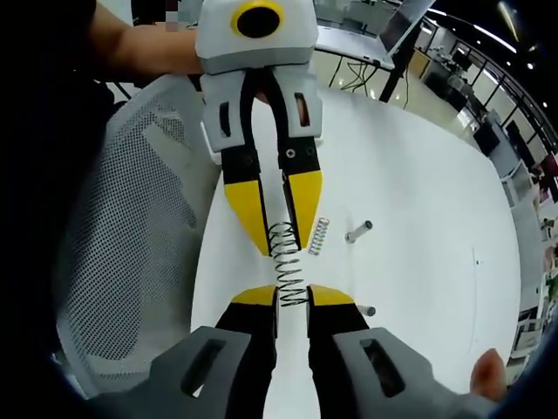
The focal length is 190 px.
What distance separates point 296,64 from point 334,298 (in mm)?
150

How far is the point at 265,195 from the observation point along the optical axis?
27.2cm

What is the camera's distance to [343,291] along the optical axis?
220 millimetres

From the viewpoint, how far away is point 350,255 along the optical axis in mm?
242

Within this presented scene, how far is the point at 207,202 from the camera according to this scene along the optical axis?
0.979 feet

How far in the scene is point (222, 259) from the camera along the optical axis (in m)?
0.226

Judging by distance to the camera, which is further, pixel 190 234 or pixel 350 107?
pixel 350 107

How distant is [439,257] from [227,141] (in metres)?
0.378

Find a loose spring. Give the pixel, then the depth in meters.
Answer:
(319, 236), 0.250 meters

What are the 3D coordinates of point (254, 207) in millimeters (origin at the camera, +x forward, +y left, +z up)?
(106, 18, 0)

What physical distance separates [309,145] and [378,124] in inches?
15.29

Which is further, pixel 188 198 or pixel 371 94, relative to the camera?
pixel 371 94

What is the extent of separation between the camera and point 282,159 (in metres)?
0.111

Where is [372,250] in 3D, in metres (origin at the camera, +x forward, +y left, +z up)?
(0.247, -0.128, -0.064)

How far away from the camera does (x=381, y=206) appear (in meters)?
0.282

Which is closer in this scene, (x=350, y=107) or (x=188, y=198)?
(x=188, y=198)

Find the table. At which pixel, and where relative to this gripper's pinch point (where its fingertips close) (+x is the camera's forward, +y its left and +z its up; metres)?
(418, 218), offset (0.154, -0.242, 0.041)

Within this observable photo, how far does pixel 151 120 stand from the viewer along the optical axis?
16.8cm

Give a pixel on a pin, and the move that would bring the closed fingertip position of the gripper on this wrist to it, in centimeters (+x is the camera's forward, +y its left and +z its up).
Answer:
[358, 231], offset (9.2, -8.7, 3.2)

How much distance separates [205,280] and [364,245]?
0.225 m
